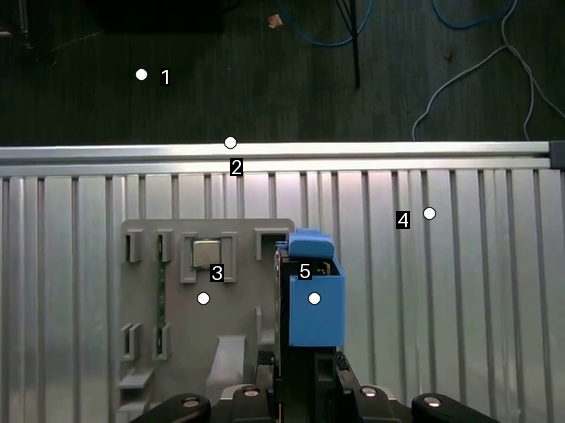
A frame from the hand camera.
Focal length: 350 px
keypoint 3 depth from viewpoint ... 0.41 m
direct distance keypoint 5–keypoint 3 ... 0.32 m
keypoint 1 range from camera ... 1.20 m
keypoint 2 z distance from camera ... 1.22 m
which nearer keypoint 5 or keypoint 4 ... keypoint 5
